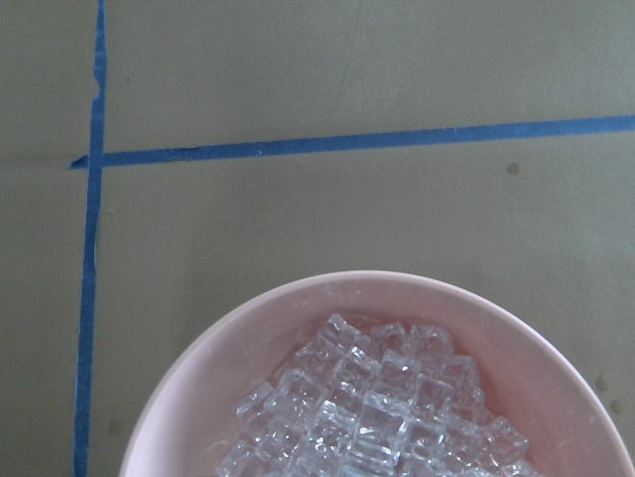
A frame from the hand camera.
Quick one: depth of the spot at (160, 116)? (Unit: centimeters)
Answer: 31.8 centimeters
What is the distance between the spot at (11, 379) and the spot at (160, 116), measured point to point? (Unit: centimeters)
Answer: 19.8 centimeters
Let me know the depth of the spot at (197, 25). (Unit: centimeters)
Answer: 32.8 centimeters
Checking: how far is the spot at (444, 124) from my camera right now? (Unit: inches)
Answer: 11.9 inches
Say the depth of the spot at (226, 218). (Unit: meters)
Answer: 0.303 meters
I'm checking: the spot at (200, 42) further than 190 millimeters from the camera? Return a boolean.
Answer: true
